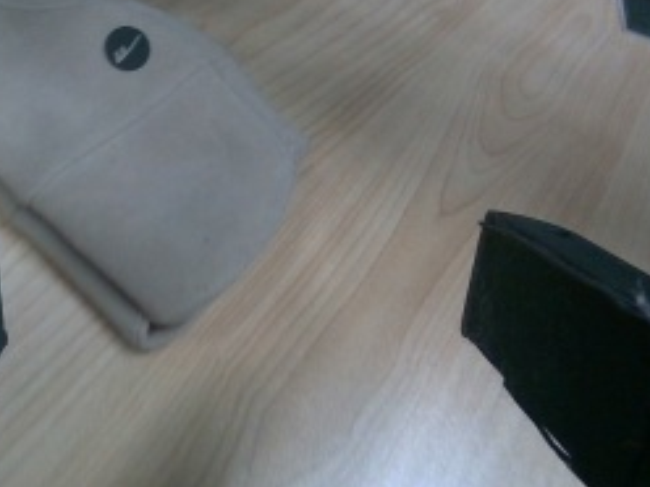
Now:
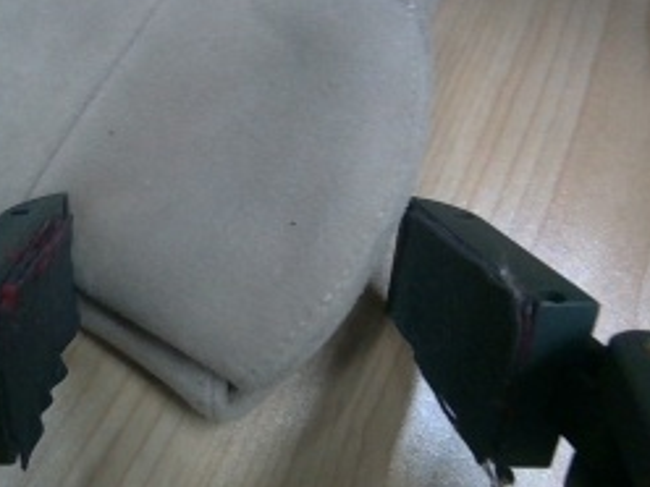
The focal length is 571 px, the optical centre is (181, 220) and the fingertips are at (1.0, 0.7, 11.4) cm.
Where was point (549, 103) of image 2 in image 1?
[375, 224]
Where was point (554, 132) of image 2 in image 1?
[375, 240]
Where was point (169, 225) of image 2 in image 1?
[136, 218]
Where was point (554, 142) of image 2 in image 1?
[374, 245]
